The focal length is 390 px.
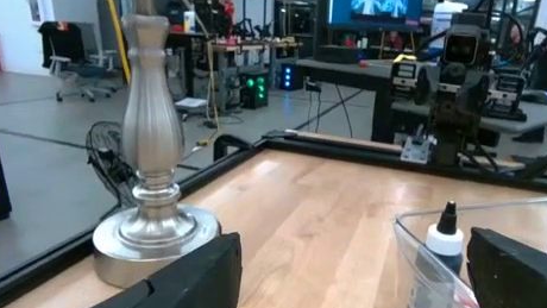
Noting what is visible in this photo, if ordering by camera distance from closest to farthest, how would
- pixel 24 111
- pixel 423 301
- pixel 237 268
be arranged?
pixel 237 268, pixel 423 301, pixel 24 111

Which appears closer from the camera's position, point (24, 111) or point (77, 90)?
point (24, 111)

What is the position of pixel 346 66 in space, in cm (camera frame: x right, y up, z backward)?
(23.1, 27.4, -120.1)

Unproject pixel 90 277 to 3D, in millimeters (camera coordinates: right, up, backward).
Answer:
(-171, -118, -378)

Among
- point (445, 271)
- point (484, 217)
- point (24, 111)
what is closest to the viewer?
point (445, 271)

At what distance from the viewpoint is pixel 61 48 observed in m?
4.506

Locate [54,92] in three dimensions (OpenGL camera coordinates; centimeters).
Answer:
(-261.5, 73.5, -496.3)

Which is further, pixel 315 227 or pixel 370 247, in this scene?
pixel 315 227

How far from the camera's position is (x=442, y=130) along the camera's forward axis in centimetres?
68.1

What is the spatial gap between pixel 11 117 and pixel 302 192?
4097 millimetres

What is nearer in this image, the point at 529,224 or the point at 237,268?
the point at 237,268

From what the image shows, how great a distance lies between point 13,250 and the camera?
1.798 metres

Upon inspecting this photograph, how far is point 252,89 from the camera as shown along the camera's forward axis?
4155 millimetres

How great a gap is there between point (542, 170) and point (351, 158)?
34.2 centimetres

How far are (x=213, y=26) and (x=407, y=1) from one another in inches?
114.41

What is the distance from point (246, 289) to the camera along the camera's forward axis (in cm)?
36.7

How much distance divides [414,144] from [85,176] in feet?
7.745

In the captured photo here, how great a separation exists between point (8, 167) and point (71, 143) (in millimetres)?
531

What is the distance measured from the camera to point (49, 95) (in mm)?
4744

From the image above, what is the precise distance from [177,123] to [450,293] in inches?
10.88

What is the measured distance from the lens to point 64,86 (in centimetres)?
482.2

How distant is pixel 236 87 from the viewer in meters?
4.067

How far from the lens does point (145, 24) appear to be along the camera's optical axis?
0.338m
